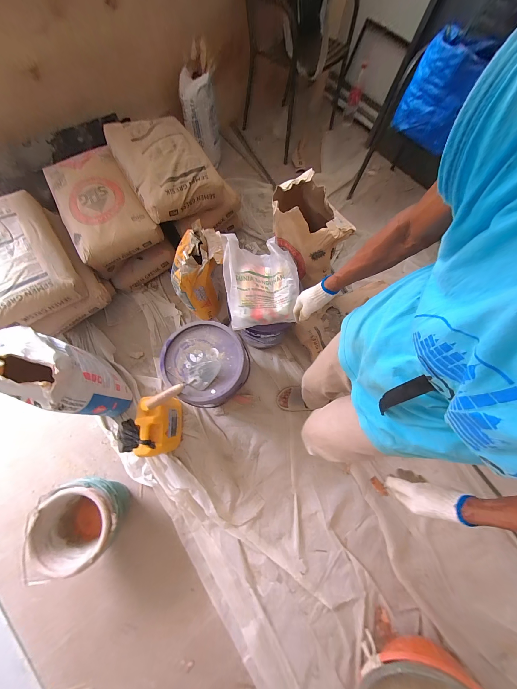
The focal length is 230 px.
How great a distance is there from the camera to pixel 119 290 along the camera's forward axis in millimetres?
1195

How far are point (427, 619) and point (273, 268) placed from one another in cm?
148.6

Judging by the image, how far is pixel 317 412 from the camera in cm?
64.0

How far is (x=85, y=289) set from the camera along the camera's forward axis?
3.246 feet

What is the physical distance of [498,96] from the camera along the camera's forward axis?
0.14 m

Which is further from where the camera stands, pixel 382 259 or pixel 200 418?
pixel 200 418

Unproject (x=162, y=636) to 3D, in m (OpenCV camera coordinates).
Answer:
(-0.352, 1.076, 0.836)

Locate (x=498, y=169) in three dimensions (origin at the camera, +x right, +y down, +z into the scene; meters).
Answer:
(0.159, -0.116, 0.150)

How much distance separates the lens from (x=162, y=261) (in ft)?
3.94

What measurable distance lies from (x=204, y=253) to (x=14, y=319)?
2.508 feet

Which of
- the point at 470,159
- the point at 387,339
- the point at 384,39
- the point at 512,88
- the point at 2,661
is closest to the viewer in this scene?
the point at 512,88

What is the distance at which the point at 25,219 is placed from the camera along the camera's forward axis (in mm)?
939

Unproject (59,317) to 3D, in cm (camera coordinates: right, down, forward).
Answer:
(-84.7, -11.6, 96.3)

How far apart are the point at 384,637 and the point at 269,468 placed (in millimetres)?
686

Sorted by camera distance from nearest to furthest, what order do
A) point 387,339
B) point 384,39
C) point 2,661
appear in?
point 387,339 < point 2,661 < point 384,39

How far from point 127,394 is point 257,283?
2.645ft

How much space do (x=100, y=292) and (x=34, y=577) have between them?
1.03 meters

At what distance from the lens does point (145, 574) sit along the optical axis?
889mm

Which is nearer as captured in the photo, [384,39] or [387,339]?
[387,339]

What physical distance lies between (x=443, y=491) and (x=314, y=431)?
0.879ft

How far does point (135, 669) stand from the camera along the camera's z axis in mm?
801

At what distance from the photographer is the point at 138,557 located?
0.91 metres

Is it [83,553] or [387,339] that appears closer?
[387,339]
